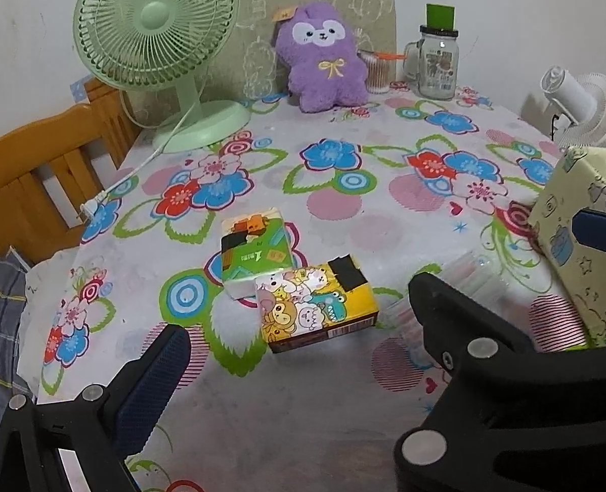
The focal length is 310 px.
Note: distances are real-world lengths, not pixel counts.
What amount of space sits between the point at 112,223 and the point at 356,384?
12.64 inches

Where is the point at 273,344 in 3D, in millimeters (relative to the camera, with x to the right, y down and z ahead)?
(-18, 60, 184)

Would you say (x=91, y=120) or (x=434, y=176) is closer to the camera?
(x=434, y=176)

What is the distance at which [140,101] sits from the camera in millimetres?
515

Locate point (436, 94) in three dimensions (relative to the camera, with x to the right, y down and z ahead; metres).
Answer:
(0.242, -0.276, 0.482)

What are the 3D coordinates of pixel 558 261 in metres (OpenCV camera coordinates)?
(0.213, 0.014, 0.195)

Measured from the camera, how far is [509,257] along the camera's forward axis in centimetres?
22.5

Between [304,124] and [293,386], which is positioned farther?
[304,124]

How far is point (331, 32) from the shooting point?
42.8 cm

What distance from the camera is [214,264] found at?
25.7 cm

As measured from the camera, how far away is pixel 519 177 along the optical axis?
0.997 ft

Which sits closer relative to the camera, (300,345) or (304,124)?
(300,345)

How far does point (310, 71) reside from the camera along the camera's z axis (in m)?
0.438

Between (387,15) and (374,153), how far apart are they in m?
0.384

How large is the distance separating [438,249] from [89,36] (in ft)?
1.504

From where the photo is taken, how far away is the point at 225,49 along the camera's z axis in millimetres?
488

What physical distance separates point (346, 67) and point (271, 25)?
0.182 metres

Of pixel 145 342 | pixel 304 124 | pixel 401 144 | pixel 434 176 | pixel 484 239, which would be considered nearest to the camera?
pixel 145 342

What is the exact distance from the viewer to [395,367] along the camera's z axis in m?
0.179

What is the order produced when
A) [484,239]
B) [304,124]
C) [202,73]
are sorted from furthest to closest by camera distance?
[202,73] → [304,124] → [484,239]

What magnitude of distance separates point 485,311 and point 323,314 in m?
0.126

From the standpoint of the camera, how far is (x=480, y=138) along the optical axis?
1.233ft

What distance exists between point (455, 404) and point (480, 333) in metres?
0.023
